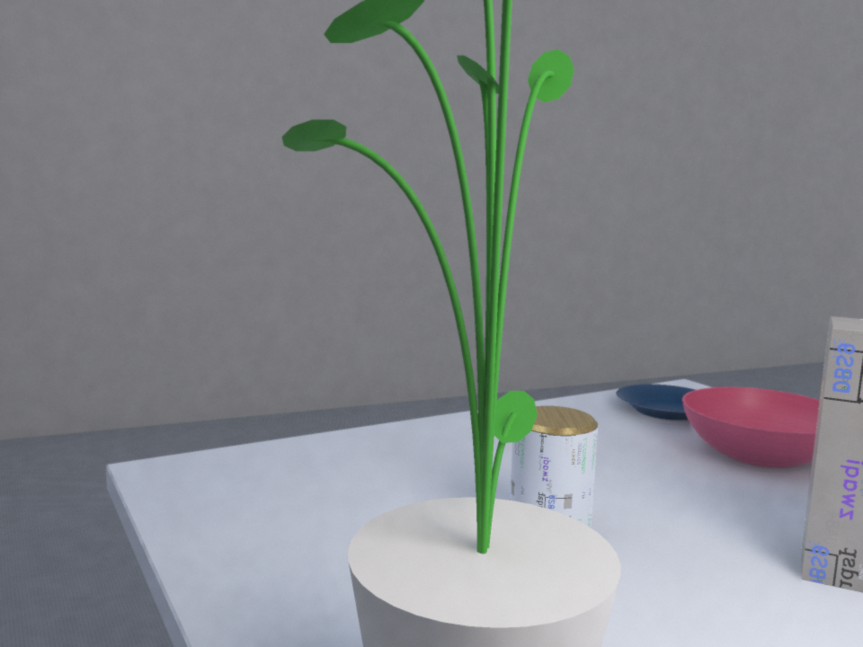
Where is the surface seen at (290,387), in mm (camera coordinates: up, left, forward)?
(-304, 665, 3715)

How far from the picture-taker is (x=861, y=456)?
60.8cm

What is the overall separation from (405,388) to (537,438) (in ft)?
10.842

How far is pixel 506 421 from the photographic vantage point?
442 millimetres

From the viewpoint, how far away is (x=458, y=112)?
12.463 ft

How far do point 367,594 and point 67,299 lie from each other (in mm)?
3258

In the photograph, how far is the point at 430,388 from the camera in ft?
13.157

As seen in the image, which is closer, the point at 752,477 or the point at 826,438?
the point at 826,438

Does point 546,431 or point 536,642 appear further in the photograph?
point 546,431

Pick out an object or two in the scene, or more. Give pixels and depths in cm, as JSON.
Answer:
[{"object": "bowl", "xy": [756, 415], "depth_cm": 100.2}]

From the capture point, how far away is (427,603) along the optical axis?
35.7 cm

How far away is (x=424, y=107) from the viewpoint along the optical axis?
3.727 metres

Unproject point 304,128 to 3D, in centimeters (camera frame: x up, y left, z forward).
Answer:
(8.7, 5.7, 35.2)

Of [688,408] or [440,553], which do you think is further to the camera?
[688,408]

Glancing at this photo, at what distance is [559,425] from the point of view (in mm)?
670

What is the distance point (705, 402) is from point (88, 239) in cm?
289.9

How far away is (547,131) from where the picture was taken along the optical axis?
157.93 inches

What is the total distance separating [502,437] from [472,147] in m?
3.558
